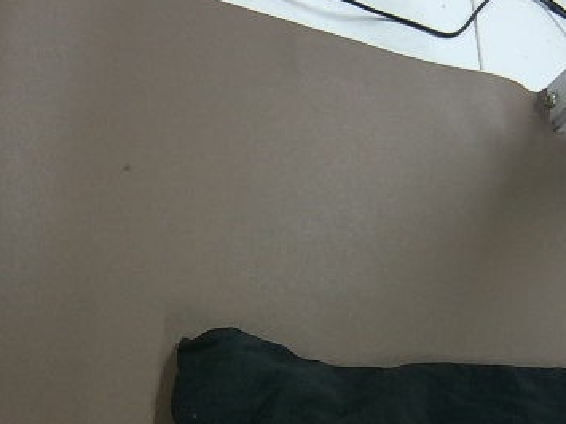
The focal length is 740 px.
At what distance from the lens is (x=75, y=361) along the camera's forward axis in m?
0.293

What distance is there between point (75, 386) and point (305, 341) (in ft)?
0.332

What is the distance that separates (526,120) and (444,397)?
0.197 m

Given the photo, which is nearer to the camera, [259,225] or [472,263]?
[259,225]

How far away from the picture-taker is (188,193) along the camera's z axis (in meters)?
0.348

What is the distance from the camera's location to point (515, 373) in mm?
358

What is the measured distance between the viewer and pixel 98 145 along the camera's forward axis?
0.344 m

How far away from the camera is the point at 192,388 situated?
29.4 cm

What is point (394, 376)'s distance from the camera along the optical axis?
1.102ft

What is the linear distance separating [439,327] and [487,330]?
0.095ft

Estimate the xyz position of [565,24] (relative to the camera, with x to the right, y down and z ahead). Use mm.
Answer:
(267, -177, 707)

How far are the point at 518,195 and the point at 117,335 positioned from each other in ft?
0.802

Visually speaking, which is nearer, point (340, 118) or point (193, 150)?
point (193, 150)

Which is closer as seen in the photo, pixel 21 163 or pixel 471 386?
pixel 21 163

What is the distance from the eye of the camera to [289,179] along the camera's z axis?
373 mm

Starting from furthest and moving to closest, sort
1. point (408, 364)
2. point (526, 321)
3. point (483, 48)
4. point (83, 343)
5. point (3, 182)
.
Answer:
point (483, 48) → point (526, 321) → point (408, 364) → point (3, 182) → point (83, 343)

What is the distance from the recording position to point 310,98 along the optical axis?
403mm

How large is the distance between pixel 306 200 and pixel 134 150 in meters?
0.085

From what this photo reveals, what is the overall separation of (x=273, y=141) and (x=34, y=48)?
11.9 cm

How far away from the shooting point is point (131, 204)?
33.6 centimetres

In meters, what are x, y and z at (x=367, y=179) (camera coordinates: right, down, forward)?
(0.044, -0.017, 0.390)

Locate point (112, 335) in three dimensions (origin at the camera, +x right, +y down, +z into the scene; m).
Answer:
(-0.070, 0.051, 0.304)

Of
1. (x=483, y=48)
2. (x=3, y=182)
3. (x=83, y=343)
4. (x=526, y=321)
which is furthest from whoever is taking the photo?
(x=483, y=48)
